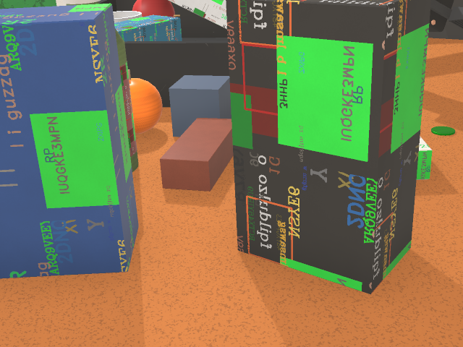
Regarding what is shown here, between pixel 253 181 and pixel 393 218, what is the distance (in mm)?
88

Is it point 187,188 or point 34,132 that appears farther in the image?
point 187,188

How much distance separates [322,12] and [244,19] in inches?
1.93

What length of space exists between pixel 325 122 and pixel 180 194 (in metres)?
0.192

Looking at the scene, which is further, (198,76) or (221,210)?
(198,76)

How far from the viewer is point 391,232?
36.9 centimetres

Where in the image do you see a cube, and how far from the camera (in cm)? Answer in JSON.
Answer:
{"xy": [199, 100], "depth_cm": 60.4}

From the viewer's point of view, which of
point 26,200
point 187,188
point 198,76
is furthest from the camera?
point 198,76

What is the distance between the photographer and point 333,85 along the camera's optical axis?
0.327 metres

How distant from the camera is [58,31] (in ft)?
1.095

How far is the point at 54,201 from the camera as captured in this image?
37.4 centimetres

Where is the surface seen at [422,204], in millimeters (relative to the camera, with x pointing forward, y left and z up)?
(464, -144, -24)

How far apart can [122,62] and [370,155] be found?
0.854ft

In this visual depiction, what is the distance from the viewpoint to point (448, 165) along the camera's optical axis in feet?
1.733

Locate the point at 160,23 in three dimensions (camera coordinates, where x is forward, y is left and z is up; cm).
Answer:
(80.1, 9.3, 19.5)

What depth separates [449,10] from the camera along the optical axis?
641mm

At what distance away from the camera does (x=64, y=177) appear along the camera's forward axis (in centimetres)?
36.8

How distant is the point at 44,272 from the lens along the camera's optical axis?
15.53 inches
